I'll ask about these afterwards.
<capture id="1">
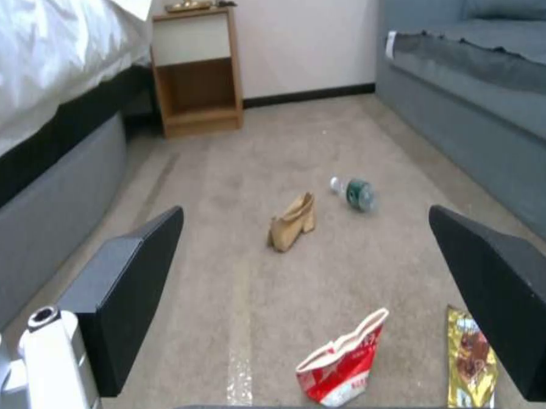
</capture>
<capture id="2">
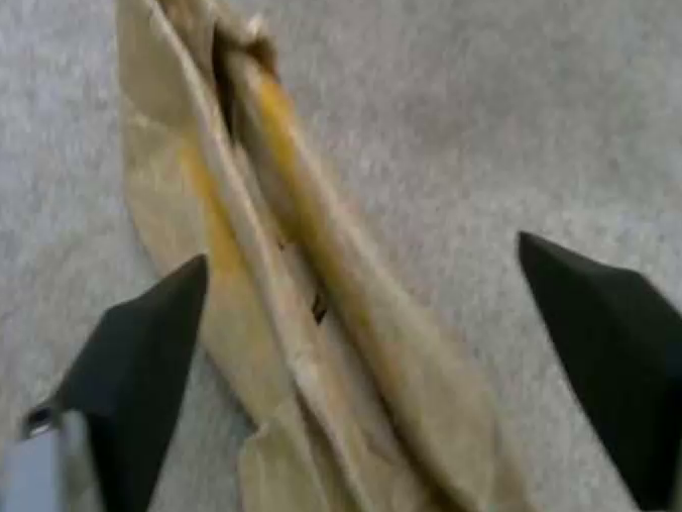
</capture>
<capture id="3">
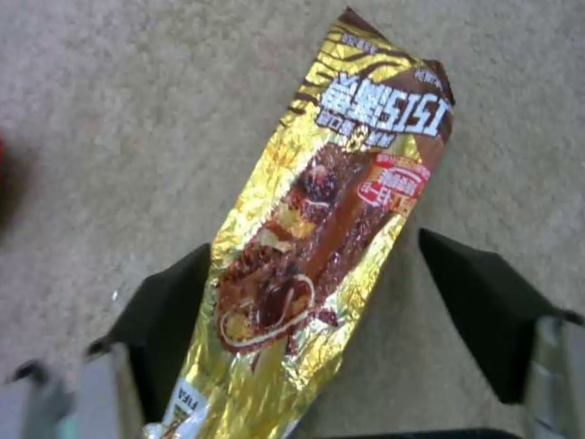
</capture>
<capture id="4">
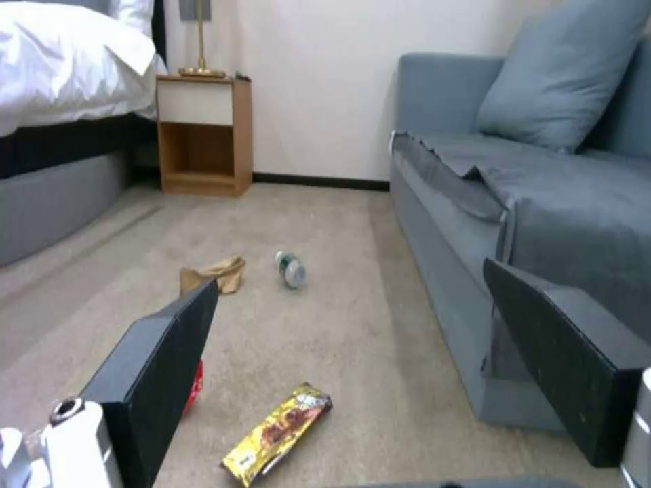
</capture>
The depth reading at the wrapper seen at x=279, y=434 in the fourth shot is 52 cm.
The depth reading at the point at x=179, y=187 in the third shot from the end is 17 cm.
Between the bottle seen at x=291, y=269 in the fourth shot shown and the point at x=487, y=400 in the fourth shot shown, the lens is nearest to the point at x=487, y=400 in the fourth shot shown.
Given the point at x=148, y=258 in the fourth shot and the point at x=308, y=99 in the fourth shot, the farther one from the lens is the point at x=308, y=99 in the fourth shot.
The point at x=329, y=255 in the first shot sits 73 cm from the camera.
